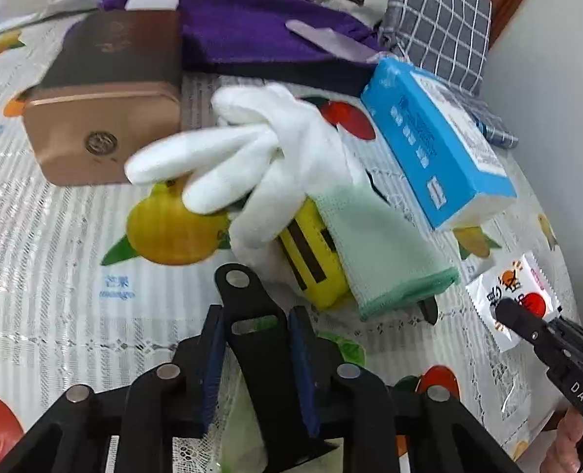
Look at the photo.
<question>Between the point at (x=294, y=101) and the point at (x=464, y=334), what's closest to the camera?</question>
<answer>the point at (x=294, y=101)</answer>
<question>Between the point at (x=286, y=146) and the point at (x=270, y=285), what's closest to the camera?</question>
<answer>the point at (x=286, y=146)</answer>
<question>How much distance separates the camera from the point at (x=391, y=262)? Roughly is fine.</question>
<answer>roughly 0.13 metres</answer>
